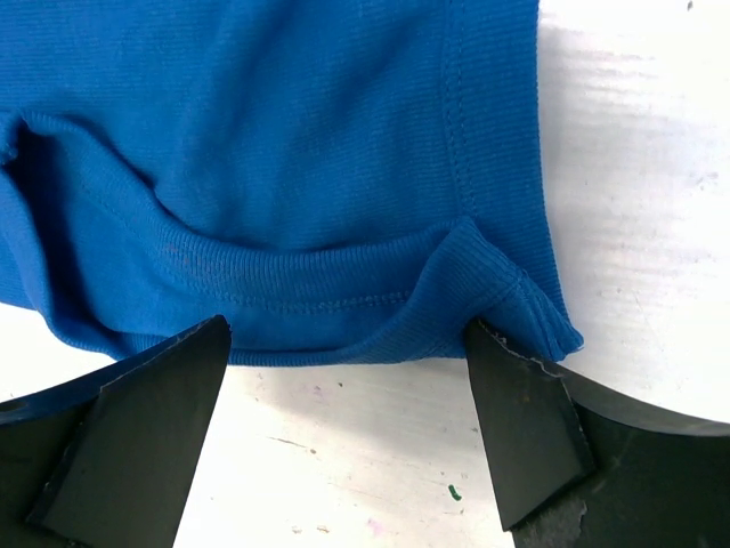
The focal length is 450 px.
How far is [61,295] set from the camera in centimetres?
17.7

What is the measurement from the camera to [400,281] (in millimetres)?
142

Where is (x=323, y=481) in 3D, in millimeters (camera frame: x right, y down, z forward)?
(-19, 90, 200)

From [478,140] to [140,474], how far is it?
0.115 metres

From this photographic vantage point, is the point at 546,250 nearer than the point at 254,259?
Yes

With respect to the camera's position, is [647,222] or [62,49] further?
[62,49]

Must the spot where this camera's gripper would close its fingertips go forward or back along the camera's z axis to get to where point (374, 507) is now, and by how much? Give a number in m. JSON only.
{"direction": "forward", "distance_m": 0.047}

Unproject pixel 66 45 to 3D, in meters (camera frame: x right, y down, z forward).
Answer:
(-0.101, -0.079, 0.149)

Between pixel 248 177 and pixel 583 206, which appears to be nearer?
pixel 583 206

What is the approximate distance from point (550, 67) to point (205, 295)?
0.130m

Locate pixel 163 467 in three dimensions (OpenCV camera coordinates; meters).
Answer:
(-0.047, 0.043, 0.103)

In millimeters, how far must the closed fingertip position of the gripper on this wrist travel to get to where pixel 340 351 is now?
8

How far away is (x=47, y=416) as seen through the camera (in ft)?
0.227

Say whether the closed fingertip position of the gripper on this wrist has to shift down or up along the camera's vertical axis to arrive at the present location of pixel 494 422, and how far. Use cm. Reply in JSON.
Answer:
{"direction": "down", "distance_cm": 2.2}

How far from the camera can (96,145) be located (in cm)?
15.7

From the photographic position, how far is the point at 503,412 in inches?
4.42

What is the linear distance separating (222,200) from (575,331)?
0.121 m

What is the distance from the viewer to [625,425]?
0.065 metres

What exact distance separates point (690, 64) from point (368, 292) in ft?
0.337

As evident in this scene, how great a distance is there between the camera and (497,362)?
0.118 m

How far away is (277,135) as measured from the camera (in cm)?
13.9

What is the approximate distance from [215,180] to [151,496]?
96 mm

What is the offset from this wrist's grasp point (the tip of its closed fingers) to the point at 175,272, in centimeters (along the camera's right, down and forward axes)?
(-6.2, -2.0, 1.0)

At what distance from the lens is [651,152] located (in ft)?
0.375

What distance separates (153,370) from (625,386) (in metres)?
0.137
